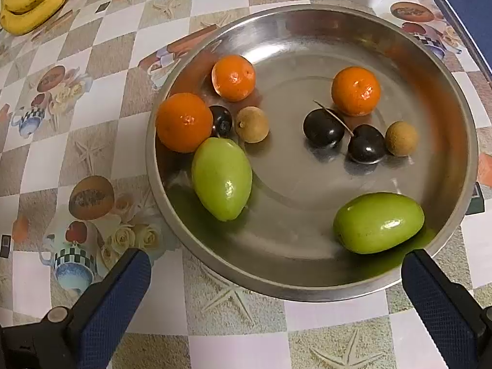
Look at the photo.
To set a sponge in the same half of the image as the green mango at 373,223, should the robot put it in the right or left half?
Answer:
right
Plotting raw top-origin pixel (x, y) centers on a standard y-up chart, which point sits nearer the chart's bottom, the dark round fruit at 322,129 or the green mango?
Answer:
the dark round fruit
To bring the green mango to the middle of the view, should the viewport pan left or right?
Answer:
right
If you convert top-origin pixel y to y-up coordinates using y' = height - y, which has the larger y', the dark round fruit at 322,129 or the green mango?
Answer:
the dark round fruit
